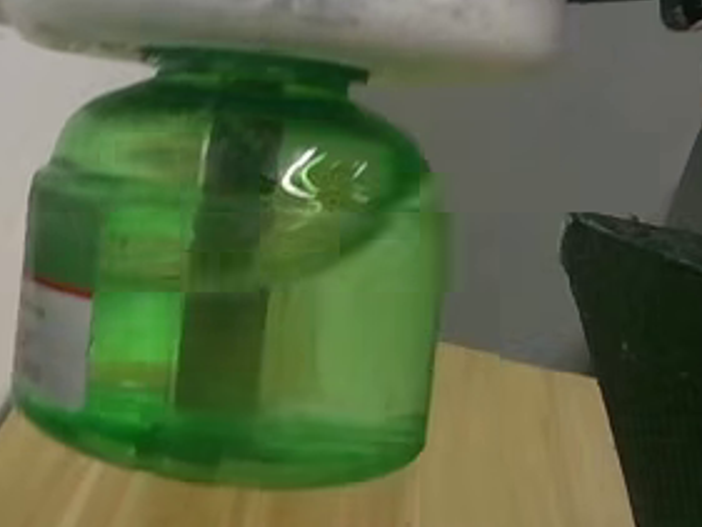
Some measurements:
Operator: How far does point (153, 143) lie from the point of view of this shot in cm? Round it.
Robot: 9cm from the camera.
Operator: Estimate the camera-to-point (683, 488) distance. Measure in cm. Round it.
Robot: Estimated at 9cm.
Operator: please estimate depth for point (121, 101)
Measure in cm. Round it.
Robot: About 9cm from the camera.
